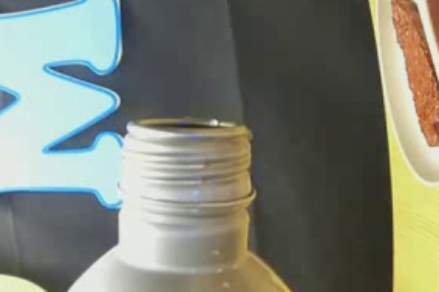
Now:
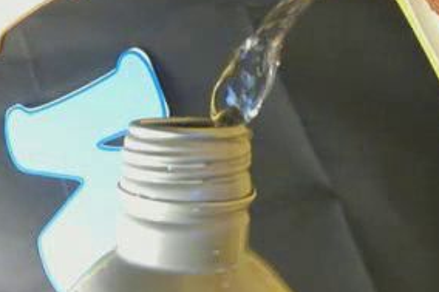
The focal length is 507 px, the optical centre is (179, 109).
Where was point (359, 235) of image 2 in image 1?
[253, 225]
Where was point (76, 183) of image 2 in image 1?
[12, 97]
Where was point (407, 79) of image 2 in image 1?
[354, 92]
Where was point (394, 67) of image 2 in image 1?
[346, 77]
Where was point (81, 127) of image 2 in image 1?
[34, 46]
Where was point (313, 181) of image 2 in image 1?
hidden
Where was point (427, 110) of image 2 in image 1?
[361, 127]
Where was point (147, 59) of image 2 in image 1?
out of view
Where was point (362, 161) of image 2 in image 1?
[281, 156]
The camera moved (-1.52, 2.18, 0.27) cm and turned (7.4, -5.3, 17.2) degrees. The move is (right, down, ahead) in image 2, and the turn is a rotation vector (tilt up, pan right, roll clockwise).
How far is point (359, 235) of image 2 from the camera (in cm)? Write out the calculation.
In image 1: (253, 225)
Lens distortion: too large to triangulate
Depth by eye ≈ 56.4 cm
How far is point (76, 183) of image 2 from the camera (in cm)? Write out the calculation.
In image 1: (12, 97)
Lens distortion: too large to triangulate
Depth by eye ≈ 72.1 cm
